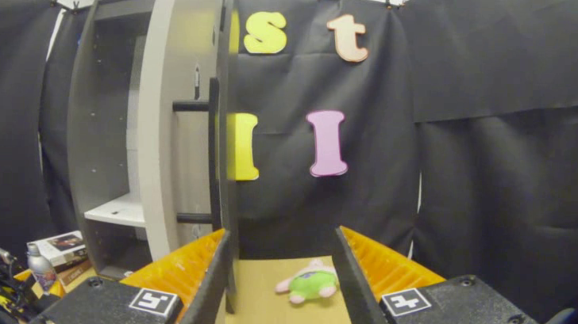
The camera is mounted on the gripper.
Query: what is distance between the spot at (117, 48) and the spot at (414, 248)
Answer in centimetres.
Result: roughly 146.9cm
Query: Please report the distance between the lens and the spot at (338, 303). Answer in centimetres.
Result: roughly 63.3cm
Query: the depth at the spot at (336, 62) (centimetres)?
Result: roughly 99.8cm
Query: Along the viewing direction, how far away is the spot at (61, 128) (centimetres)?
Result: roughly 72.0cm
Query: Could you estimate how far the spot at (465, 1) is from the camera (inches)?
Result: roughly 22.9in
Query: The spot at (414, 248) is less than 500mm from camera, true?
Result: no
